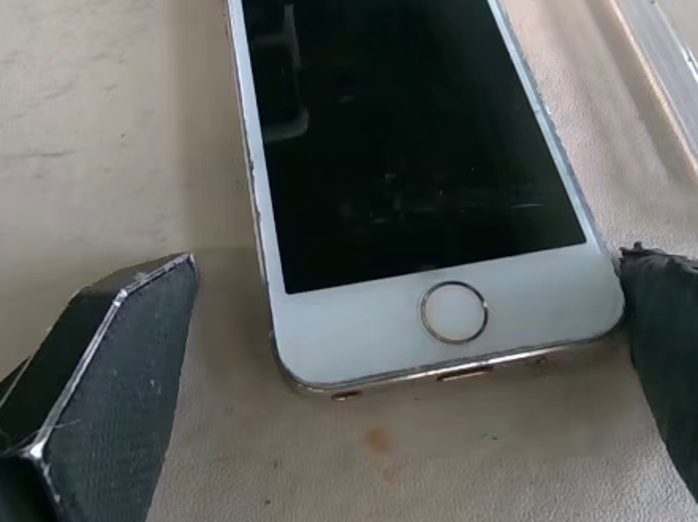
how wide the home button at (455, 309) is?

That'd be about 1.0 cm.

